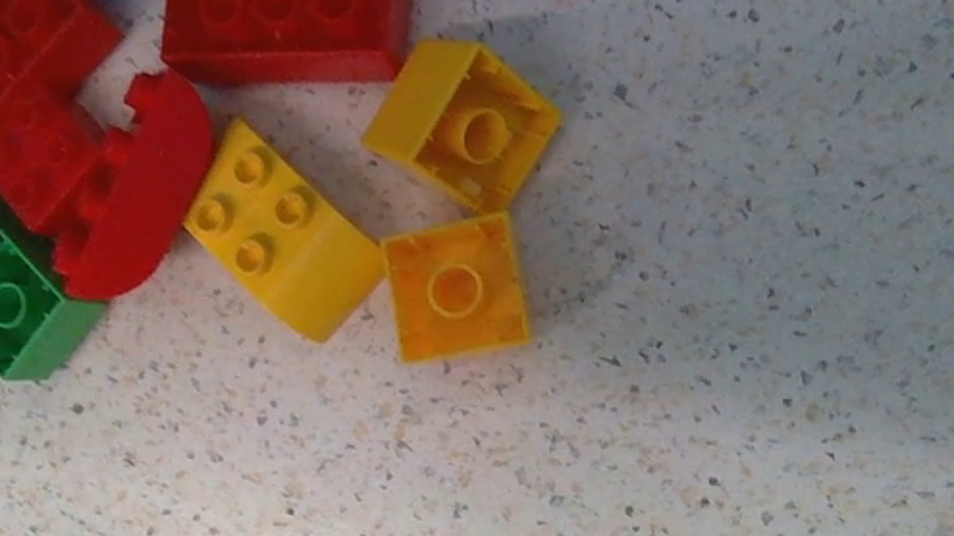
Operator: Once the photo is flipped top to bottom, which side of the frame holds the yellow brick seen at (282, 240), left or right?
Robot: left
Operator: For someone facing the lens head-on, which arm, left or right, could reach the yellow brick seen at (282, 240) without crossing their body?
Robot: right
